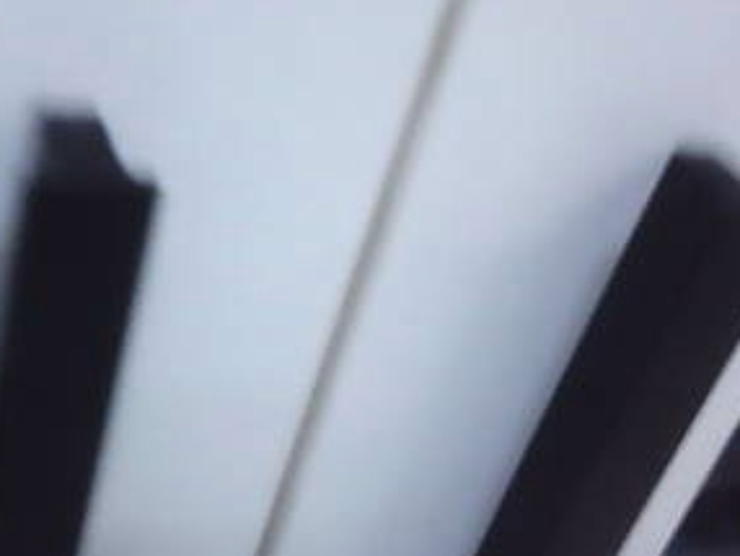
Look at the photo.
### Let me know whether the spot at pixel (128, 159) is farther from the camera than 20 cm.
no

### what depth is the spot at pixel (27, 347) at
Answer in cm.
10.6 cm

### Estimate depth: the spot at pixel (511, 515). Answer in cm.
16.0 cm

